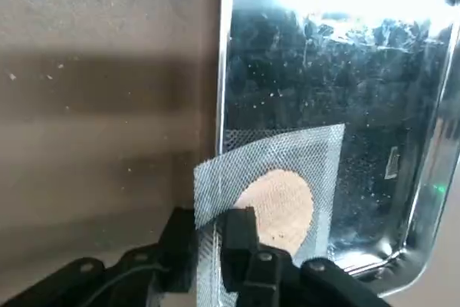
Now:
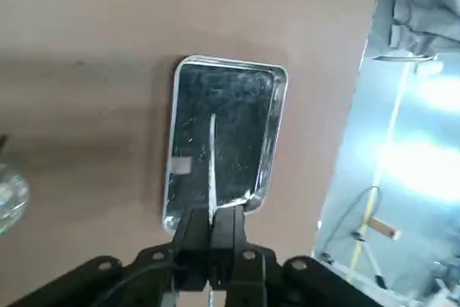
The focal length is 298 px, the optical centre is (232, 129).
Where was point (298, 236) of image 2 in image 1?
out of view
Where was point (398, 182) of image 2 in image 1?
out of view
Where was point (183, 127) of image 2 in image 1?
[251, 116]
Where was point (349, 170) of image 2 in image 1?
out of view
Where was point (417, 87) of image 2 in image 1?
out of view
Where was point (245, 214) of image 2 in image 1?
[385, 290]
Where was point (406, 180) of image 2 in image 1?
out of view
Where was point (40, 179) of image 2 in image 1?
out of view
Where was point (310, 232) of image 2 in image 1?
out of view
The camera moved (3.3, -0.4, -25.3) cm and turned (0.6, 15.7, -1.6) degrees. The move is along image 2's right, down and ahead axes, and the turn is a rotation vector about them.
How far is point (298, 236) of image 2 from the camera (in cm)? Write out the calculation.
In image 1: out of view, so can't triangulate
Depth by eye ≈ 69.3 cm
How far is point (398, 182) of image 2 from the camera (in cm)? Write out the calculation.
In image 1: out of view, so can't triangulate
Depth by eye ≈ 306.8 cm
